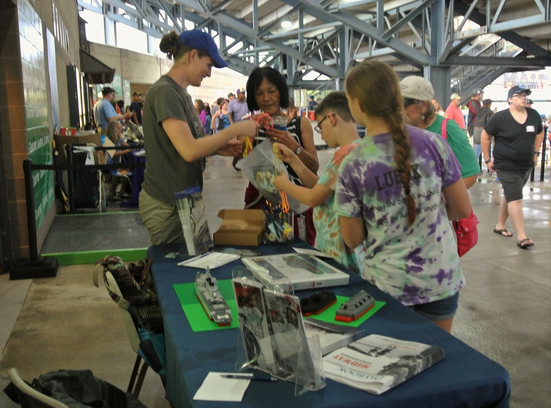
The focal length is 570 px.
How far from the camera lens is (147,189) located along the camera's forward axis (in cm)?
252

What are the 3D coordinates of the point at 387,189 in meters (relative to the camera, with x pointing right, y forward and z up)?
(0.36, 1.84, 0.05)

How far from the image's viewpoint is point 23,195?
5.00 metres

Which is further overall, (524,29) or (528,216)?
(524,29)

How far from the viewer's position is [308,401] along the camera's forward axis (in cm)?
125

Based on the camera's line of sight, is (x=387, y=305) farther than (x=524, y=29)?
No

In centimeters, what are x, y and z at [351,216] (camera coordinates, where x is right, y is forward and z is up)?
(25, 189, -4)

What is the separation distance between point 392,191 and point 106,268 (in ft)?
3.58

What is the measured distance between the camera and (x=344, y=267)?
86.1 inches

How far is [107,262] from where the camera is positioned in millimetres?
2146

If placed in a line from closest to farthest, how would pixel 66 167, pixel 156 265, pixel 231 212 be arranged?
pixel 156 265 < pixel 231 212 < pixel 66 167

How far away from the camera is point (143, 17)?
2255cm

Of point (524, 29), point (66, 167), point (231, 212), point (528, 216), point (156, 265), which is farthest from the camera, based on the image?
point (524, 29)

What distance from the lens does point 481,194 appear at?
911 cm

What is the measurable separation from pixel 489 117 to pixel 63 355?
11070 mm

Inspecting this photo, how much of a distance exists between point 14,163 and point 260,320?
4.25 metres

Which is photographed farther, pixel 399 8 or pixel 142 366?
pixel 399 8

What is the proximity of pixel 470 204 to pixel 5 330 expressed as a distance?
3.09m

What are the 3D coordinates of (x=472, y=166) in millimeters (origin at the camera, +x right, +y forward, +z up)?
(1092, 3141, 211)

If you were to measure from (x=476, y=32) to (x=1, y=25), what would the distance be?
34.4 feet

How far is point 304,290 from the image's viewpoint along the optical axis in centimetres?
194

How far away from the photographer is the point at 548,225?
22.3ft

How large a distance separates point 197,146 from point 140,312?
695mm
